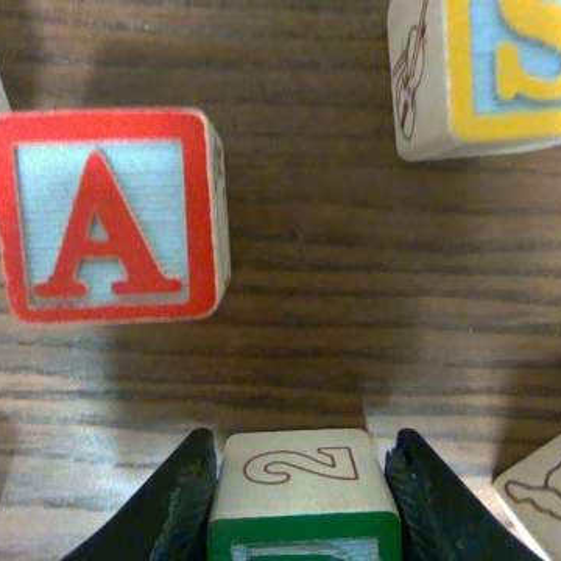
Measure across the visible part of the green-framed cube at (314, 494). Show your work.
Physical size ≈ 2.7 cm
Edge pixels: (215, 494), (390, 494)
Size in the image = 390 - 215 = 175 px
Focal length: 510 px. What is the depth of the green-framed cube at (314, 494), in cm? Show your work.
Distance = focal length × physical size / size in the image = 510 × 2.7 / 175 = 7.9 cm
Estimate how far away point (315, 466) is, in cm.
8.6
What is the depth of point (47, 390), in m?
0.102
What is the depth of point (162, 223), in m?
0.069
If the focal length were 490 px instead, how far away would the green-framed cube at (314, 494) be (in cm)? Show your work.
Distance = focal length × physical size / size in the image = 490 × 2.7 / 175 = 7.6 cm
